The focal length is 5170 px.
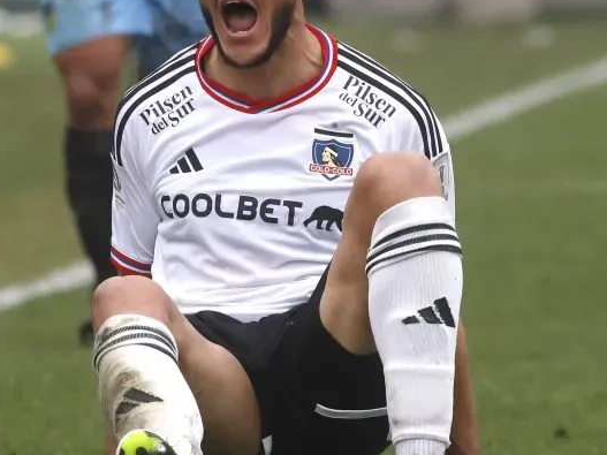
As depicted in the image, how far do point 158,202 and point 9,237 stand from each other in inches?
466

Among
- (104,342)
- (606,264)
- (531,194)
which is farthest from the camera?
(531,194)

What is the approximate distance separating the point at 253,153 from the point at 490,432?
348cm

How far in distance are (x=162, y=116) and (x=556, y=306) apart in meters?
7.91

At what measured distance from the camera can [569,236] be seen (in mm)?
21289

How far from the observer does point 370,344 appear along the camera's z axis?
9340 millimetres

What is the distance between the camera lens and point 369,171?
899 centimetres

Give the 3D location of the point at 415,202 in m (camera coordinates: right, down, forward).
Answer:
(0.19, -0.04, 8.87)

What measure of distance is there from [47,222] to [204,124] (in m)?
12.9

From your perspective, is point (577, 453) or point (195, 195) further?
point (577, 453)

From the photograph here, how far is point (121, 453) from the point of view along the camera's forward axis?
8.36 meters

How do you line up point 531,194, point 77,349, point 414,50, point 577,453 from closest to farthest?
point 577,453 → point 77,349 → point 531,194 → point 414,50

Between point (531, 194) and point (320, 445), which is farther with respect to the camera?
point (531, 194)

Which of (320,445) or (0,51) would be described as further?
(0,51)

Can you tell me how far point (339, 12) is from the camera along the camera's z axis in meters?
63.1

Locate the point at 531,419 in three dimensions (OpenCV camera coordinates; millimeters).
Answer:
(598, 504, 13561)

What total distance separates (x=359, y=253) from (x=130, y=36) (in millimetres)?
6781

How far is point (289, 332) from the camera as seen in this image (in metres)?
9.49

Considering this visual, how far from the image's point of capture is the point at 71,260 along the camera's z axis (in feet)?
66.7

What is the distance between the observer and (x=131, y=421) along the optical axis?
8.58 m

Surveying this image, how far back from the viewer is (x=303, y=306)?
9.54m

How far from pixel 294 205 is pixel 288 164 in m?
0.08

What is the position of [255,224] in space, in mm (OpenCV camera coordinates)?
(-92, -7, 9820)
